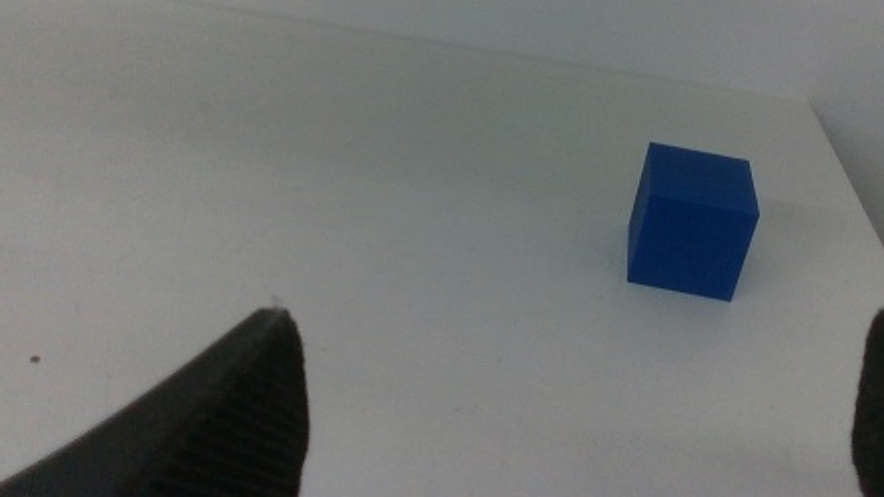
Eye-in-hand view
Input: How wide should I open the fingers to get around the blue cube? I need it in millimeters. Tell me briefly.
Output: The blue cube: about 53 mm.
